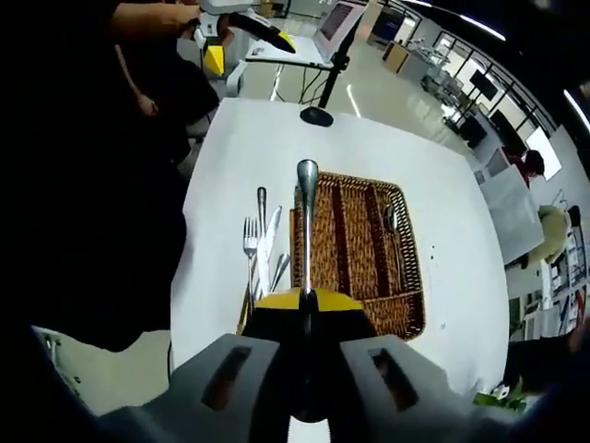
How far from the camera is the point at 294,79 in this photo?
7.298 feet

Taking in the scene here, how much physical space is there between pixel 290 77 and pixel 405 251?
263.0cm

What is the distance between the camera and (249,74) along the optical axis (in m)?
2.074

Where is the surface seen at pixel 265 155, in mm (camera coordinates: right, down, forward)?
(-95, -121, 453)

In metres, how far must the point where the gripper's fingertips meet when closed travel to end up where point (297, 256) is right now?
0.226

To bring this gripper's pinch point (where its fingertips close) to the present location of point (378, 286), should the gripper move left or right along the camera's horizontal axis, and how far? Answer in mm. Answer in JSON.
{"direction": "right", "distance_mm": 137}

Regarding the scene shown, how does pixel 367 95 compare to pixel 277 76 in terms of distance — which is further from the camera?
pixel 367 95

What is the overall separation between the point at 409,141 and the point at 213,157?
2.266ft

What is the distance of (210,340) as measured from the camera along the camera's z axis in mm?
244

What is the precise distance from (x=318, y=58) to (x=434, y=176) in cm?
57.9

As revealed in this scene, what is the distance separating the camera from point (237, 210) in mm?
372

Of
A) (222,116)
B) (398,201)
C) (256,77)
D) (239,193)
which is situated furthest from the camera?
(256,77)

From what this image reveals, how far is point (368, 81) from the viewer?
115.85 inches

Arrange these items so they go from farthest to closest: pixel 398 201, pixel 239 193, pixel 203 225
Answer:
1. pixel 398 201
2. pixel 239 193
3. pixel 203 225

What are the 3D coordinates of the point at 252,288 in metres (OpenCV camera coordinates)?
(-0.091, 0.142, 0.308)

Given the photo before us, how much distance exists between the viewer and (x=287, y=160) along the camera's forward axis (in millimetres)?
462

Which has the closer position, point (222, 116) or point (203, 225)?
point (203, 225)

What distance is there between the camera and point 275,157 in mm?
458

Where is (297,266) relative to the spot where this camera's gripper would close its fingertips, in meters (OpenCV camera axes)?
(-0.025, 0.053, 0.214)

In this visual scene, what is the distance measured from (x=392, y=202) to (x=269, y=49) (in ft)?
1.993

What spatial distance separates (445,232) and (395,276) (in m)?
0.277

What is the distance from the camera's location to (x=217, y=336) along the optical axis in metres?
0.251

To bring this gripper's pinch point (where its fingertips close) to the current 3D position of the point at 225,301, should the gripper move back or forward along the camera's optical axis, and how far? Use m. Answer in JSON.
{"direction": "forward", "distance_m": 0.159}

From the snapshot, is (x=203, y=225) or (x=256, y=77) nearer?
(x=203, y=225)

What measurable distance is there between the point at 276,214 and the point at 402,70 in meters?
5.292

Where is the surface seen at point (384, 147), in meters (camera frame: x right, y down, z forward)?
(0.265, -0.195, 0.592)

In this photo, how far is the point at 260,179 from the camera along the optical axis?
41.8cm
